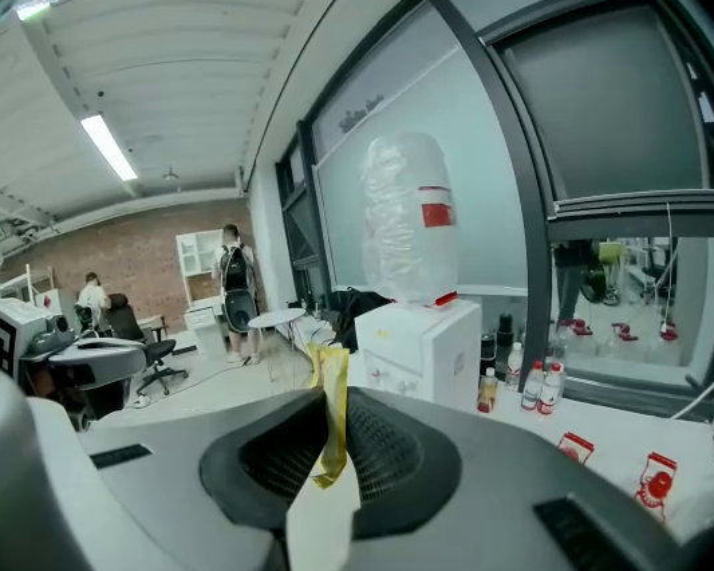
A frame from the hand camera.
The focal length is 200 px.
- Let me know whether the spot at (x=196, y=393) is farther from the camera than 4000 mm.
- No
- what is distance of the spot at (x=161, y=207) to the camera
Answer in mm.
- 2511 mm
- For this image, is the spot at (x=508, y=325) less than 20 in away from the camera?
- No
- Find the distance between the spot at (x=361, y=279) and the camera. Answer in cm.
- 178.8 cm
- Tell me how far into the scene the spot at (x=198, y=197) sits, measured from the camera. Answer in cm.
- 275.4 cm
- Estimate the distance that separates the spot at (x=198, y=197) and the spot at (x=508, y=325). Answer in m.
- 4.367 m
